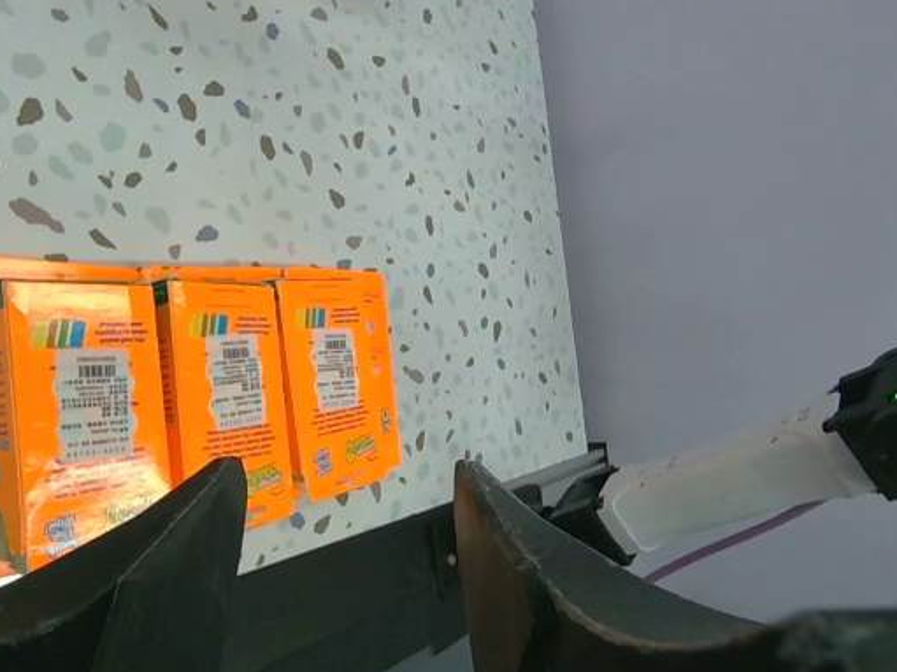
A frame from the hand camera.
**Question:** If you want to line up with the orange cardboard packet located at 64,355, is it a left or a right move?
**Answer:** left

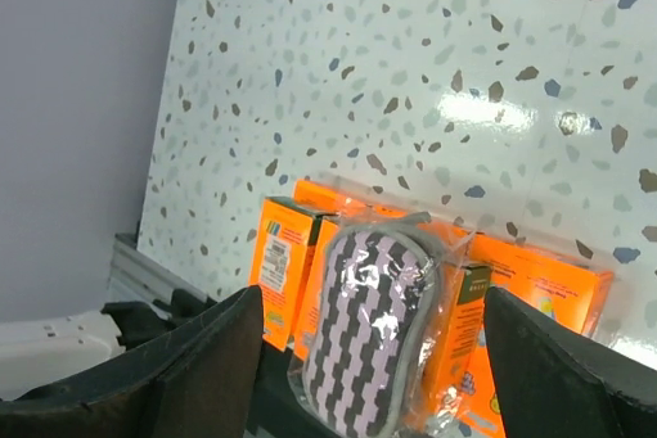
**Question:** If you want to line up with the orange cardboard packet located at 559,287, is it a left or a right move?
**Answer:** right

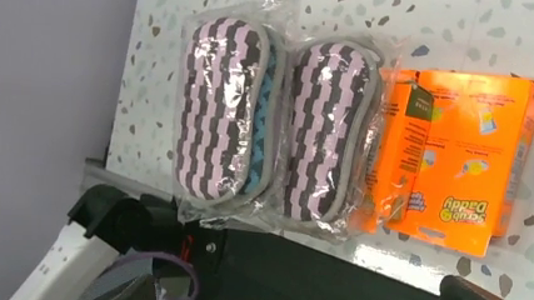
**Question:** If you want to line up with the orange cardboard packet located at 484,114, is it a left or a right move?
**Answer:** right

